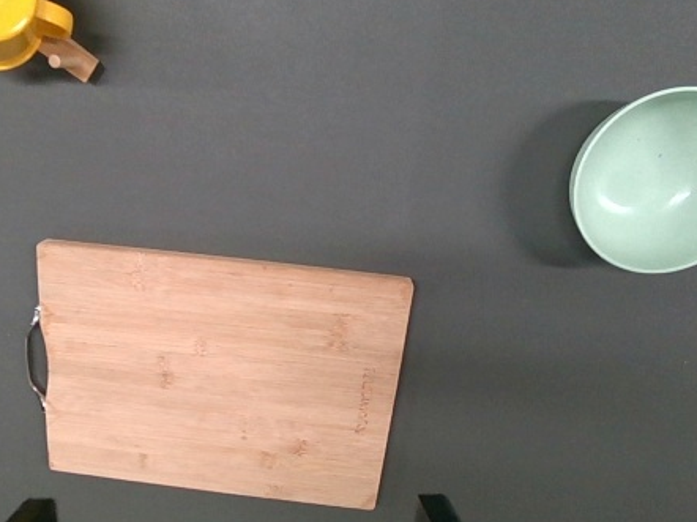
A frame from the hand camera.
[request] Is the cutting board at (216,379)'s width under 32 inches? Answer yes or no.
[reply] Yes.
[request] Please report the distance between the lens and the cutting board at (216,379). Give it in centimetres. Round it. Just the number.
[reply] 57
